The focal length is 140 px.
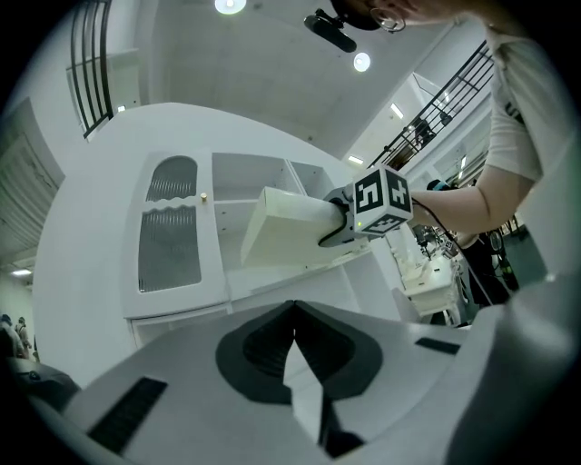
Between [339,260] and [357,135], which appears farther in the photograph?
[357,135]

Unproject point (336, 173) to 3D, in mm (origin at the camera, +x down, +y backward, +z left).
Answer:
(-677, -1452, -520)

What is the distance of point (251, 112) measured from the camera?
3153 mm

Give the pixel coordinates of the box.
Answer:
(286, 238)

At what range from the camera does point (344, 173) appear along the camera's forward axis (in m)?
1.543

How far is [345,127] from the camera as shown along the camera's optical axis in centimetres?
417.6

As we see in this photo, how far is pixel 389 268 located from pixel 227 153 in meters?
1.462

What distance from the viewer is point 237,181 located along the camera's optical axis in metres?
0.714

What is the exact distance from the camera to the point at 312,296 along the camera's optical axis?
2.148 feet

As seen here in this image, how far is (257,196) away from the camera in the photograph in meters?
0.791

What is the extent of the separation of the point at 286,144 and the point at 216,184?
1.001 meters

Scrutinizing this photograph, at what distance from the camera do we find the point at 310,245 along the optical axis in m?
0.316

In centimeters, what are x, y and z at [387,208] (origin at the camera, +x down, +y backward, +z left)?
(-3.0, -15.1, -12.1)

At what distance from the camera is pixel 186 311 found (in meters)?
0.254

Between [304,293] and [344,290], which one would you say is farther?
[344,290]

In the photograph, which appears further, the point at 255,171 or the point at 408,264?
the point at 408,264

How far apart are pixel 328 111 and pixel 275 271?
17.493 feet

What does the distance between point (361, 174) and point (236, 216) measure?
18.60 inches
